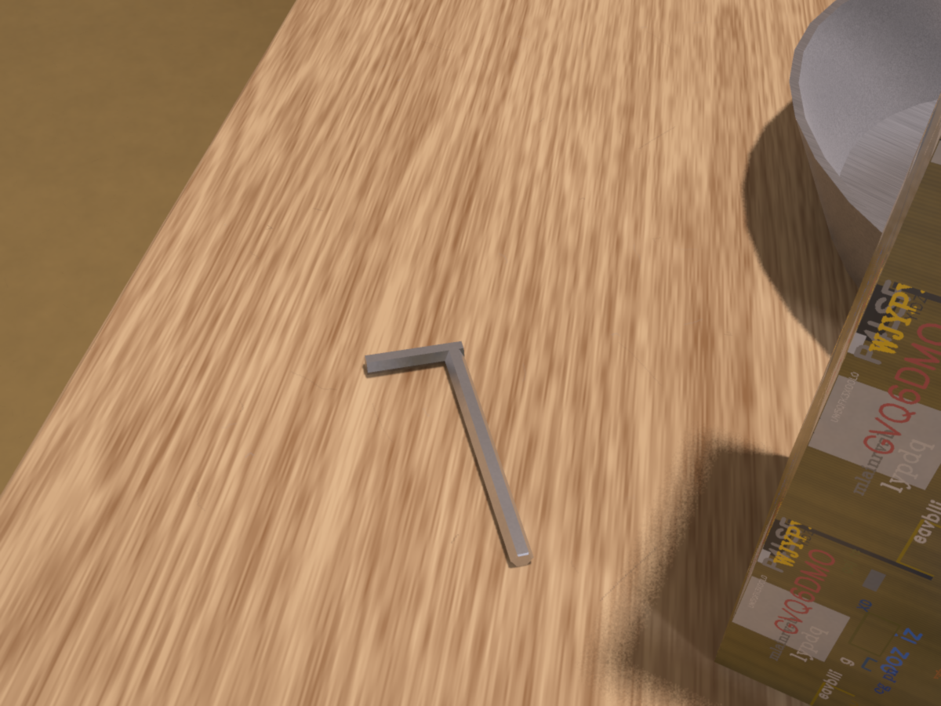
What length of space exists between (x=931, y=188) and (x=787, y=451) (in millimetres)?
150

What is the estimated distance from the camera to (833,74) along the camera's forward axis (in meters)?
0.36

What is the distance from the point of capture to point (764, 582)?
209 millimetres

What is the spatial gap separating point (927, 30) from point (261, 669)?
33.4 cm

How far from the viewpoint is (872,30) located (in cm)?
37.9

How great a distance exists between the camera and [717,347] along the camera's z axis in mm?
307

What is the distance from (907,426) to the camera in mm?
167

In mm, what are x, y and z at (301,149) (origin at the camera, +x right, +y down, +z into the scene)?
(-60, -72, 368)

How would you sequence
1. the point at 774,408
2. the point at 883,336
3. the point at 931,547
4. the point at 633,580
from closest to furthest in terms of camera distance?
the point at 883,336 < the point at 931,547 < the point at 633,580 < the point at 774,408

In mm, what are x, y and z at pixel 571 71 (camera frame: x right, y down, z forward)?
(40, -112, 413)

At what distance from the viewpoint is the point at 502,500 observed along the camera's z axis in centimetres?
25.9

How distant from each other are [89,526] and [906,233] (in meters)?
0.20

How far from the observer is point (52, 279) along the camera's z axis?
131.6cm

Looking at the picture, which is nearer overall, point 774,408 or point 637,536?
point 637,536

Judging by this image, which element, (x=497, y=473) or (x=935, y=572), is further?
(x=497, y=473)

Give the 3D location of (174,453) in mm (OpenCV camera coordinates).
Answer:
(-77, 26, 271)

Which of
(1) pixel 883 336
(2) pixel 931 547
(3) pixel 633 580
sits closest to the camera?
(1) pixel 883 336

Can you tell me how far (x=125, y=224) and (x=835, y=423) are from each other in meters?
1.34

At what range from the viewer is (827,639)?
211 mm

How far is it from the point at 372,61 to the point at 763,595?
27.7cm

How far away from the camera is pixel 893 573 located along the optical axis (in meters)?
0.19

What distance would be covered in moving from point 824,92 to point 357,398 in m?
0.20

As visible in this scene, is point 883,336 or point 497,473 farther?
point 497,473
